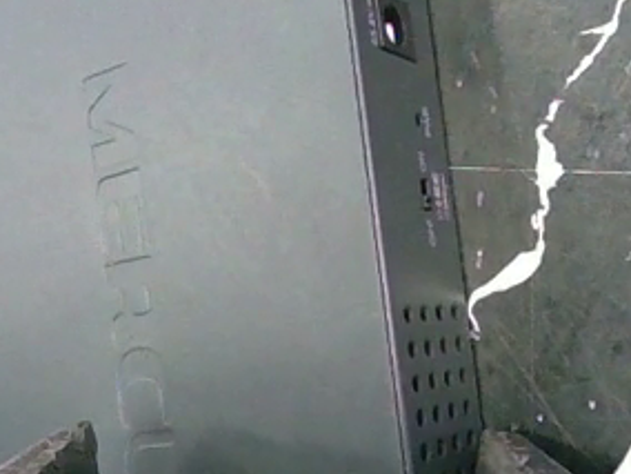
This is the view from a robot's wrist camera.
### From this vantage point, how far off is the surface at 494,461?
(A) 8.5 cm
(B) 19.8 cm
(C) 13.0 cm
C

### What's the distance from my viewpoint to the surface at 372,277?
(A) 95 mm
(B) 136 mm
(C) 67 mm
B

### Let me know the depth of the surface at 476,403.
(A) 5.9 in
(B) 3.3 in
A

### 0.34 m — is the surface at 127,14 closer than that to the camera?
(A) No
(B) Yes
B

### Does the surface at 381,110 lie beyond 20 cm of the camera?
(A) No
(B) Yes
A

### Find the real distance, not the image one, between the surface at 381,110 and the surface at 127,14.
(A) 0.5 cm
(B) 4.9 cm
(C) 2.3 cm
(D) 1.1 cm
B

